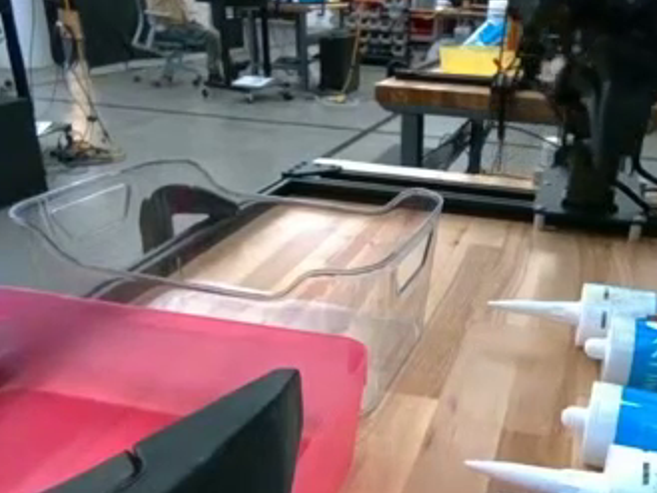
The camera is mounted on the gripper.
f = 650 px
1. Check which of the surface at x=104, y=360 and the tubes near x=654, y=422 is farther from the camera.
surface at x=104, y=360
